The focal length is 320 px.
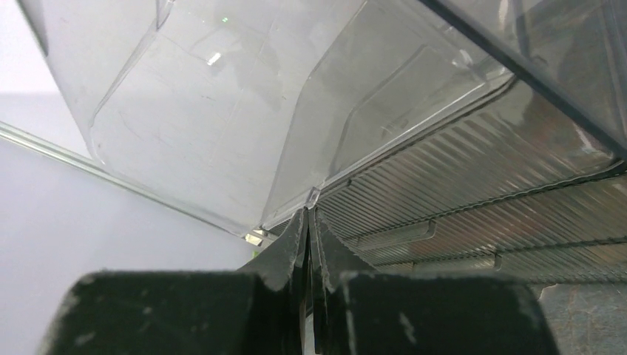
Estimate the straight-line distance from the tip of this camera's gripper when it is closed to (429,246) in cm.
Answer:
10.1

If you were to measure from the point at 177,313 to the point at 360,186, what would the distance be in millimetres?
134

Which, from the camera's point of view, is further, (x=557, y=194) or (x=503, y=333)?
(x=557, y=194)

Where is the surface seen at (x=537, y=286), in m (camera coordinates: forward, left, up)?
(0.209, -0.149, -0.071)

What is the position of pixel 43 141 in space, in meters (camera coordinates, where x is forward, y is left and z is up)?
(0.843, 0.713, 0.098)

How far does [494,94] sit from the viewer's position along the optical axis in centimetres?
9.2

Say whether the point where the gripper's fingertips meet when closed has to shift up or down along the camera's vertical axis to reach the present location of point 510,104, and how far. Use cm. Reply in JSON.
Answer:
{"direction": "up", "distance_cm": 3.8}

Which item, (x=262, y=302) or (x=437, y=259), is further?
(x=437, y=259)

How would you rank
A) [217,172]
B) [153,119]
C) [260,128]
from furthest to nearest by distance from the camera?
[217,172] > [153,119] > [260,128]

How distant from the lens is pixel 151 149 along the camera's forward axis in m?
0.730

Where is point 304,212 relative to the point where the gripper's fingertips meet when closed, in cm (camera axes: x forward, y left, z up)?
(-1.3, 0.2, 0.2)

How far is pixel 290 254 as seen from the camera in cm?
9.0

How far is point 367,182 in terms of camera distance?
0.154 m

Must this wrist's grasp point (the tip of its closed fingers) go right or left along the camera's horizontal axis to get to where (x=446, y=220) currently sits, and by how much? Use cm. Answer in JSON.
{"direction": "right", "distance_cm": 7.2}

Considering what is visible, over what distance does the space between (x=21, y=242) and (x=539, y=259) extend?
101.0 cm

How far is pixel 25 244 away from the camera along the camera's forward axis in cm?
75.8

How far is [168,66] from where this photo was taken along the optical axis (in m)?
0.502

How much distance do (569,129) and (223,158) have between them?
0.658 meters

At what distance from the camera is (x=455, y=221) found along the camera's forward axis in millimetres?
166

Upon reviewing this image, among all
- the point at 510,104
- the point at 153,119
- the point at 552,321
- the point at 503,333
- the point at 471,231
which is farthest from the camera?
the point at 153,119

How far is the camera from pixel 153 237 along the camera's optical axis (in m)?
0.890

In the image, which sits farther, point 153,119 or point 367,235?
point 153,119

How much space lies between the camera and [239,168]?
715 millimetres

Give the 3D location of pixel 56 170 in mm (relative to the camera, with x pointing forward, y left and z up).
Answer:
(852, 687, 22)

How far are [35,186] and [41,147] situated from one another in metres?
0.104

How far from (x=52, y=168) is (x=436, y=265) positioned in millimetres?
1004

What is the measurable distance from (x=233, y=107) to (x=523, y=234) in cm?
49.6
